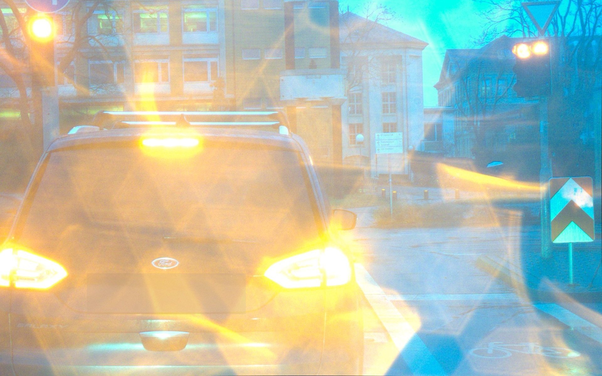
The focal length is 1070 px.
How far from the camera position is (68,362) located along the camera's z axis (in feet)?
15.3

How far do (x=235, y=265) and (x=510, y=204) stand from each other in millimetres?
8303

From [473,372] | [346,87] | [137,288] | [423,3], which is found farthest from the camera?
[346,87]

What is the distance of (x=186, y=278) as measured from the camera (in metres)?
4.73

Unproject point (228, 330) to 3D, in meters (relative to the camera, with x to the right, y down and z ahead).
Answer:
(-0.31, 0.64, 4.70)

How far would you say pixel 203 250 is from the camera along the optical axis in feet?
15.6

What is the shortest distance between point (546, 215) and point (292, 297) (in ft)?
27.0

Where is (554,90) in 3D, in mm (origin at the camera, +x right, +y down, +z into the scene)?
(2955, -1077, 12435)

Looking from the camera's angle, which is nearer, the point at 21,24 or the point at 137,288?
the point at 137,288

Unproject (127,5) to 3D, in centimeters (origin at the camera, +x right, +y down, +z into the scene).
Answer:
(-204, -211, 1276)

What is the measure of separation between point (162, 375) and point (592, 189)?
342 inches

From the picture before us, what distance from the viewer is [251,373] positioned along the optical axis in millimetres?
4716

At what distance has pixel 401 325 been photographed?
12.6 meters

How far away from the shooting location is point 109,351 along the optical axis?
468cm

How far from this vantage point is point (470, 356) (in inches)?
493

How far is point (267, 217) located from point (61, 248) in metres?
0.92

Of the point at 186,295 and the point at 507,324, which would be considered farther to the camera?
the point at 507,324

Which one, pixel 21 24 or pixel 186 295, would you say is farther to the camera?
pixel 21 24

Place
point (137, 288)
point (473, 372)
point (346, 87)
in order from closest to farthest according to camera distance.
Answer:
point (137, 288) < point (473, 372) < point (346, 87)

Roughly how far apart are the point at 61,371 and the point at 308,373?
3.54 ft

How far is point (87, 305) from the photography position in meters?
4.68

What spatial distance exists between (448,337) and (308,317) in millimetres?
8107

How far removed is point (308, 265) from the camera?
477 cm
